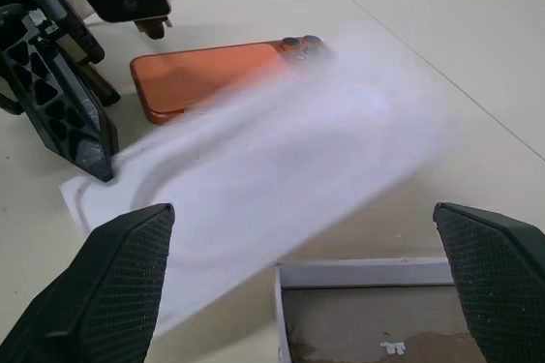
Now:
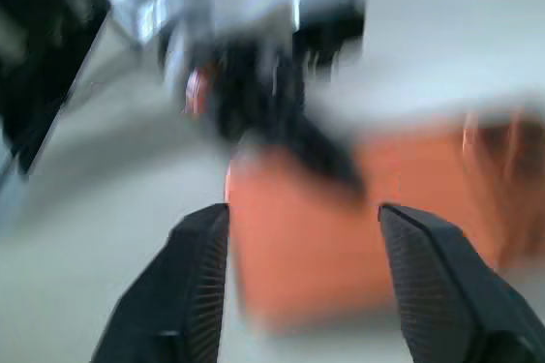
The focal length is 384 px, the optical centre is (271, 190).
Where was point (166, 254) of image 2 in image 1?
on the gripper
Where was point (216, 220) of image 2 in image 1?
on the gripper
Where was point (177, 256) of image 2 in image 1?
on the gripper
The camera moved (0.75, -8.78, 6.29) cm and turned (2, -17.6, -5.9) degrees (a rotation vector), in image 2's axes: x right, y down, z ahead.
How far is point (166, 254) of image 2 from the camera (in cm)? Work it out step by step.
Match in image 1: it moves with the camera, so can't triangulate
Depth by eye ≈ 7.1 cm
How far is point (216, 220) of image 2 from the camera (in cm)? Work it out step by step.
Match in image 1: it moves with the camera, so can't triangulate
Depth by eye ≈ 8.4 cm
